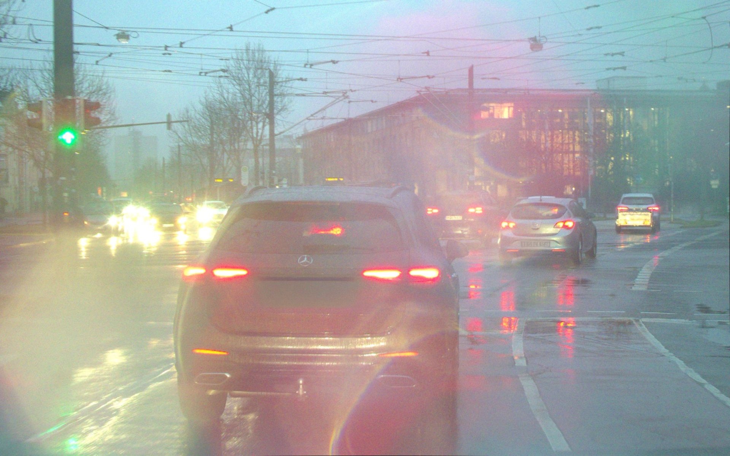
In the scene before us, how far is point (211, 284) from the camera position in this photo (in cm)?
774

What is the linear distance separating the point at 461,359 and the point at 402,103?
1.54m

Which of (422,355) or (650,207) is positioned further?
(650,207)

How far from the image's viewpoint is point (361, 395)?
7.60m

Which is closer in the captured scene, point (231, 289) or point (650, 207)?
point (231, 289)

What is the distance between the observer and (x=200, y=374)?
770cm

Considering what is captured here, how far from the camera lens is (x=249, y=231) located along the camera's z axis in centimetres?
776

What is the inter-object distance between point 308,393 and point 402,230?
110 cm

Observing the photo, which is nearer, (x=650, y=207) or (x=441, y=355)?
(x=441, y=355)

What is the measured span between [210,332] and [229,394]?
38 centimetres

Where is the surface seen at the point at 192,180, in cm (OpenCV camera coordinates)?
(-101, -25, 777)

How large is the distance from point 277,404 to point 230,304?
0.65m

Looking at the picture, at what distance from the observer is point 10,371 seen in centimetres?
1128

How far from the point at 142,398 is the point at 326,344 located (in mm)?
1118

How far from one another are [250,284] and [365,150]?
103cm

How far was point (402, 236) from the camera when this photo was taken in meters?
7.66

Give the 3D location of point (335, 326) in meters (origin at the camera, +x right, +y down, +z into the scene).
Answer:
(-0.16, 0.60, 7.67)

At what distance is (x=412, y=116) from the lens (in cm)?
763

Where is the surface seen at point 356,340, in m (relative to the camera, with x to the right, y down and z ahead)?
(-0.04, 0.68, 7.62)

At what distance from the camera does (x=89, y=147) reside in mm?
22472

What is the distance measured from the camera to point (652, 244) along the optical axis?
48536mm
